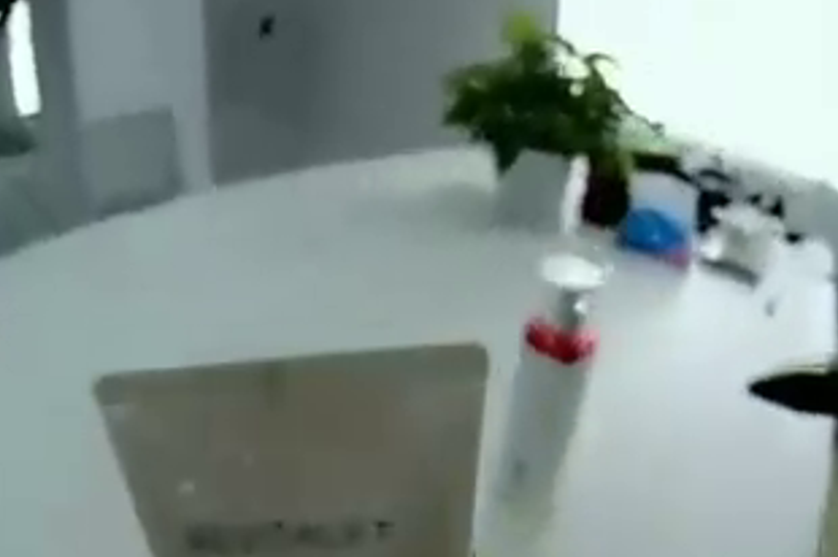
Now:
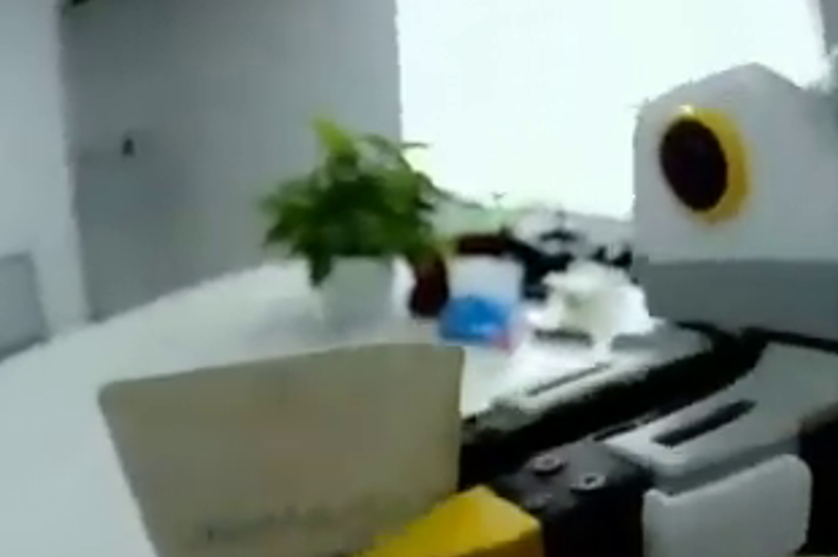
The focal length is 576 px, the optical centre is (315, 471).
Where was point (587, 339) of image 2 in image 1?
[750, 277]
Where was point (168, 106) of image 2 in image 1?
out of view
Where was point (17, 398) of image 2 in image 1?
[177, 238]
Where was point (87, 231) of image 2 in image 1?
[218, 104]
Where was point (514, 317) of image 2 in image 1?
[690, 238]
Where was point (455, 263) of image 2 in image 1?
[635, 175]
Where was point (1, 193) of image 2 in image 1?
[135, 57]
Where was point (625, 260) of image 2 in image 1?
[778, 211]
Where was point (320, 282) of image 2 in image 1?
[505, 169]
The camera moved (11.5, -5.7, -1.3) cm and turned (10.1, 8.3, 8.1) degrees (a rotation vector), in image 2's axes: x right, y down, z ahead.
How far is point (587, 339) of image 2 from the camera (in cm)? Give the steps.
Same point in image 1: (750, 277)
Lens distortion: too large to triangulate
Depth by eye ~ 92.3 cm
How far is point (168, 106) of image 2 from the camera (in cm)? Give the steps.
Same point in image 1: out of view, so can't triangulate
Depth by eye ~ 252.8 cm
